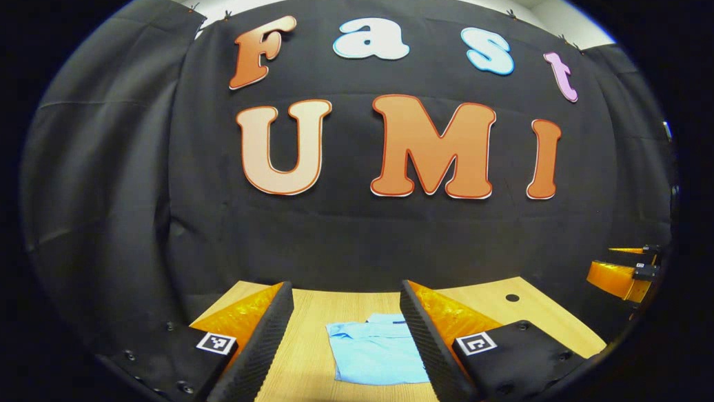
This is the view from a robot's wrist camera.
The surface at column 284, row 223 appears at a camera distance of 66.6 cm.
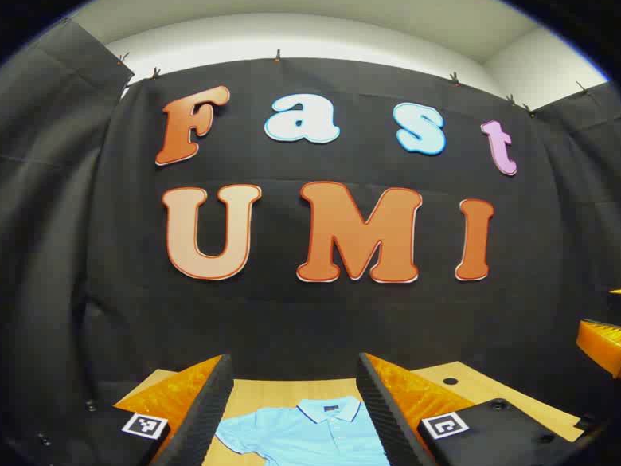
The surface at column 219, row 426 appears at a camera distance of 40.6 cm.
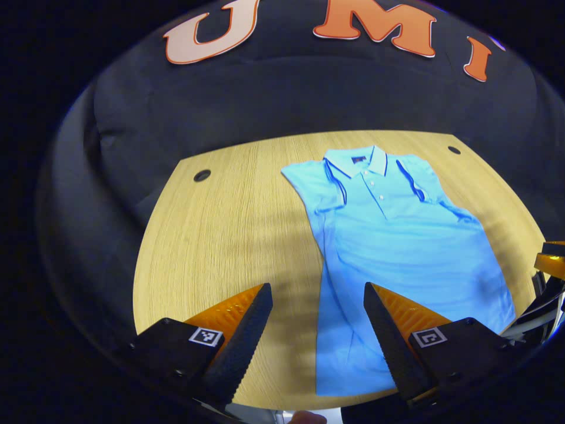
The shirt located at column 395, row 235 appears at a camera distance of 28.5 cm.
